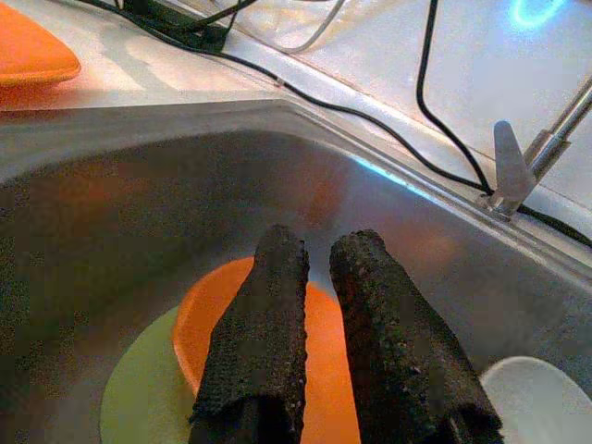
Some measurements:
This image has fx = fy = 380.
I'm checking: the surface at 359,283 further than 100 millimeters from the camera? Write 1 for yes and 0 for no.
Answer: 0
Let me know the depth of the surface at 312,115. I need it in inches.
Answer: The estimated depth of the surface at 312,115 from the camera is 15.8 inches.
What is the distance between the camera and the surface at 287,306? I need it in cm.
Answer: The z-distance from the camera to the surface at 287,306 is 6.9 centimeters.
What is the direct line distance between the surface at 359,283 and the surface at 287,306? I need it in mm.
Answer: As the crow flies, the surface at 359,283 to the surface at 287,306 is 18 millimeters.
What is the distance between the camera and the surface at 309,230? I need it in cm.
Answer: The surface at 309,230 has a depth from the camera of 39.0 centimeters.
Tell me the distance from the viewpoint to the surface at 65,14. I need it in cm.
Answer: The surface at 65,14 lies at roughly 38.8 centimeters from the camera.
